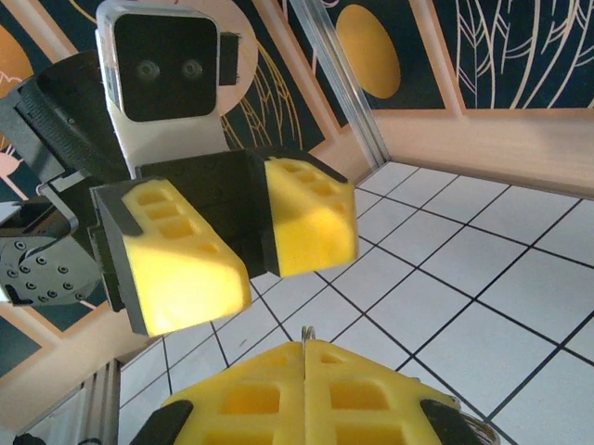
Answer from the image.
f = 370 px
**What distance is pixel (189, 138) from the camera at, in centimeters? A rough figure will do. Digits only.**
17

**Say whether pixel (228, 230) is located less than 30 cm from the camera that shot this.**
yep

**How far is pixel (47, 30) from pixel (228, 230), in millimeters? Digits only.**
611

